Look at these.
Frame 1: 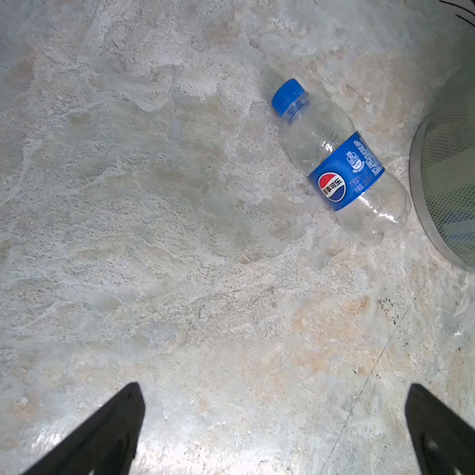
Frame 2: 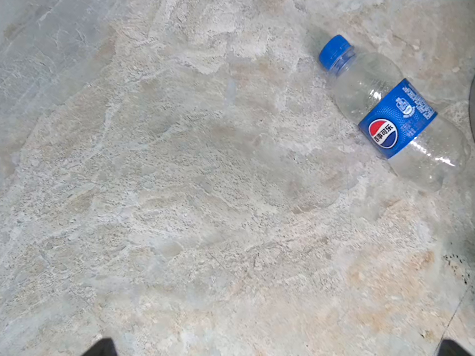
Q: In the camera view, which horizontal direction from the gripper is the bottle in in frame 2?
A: right
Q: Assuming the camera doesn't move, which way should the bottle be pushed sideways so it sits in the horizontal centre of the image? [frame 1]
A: left
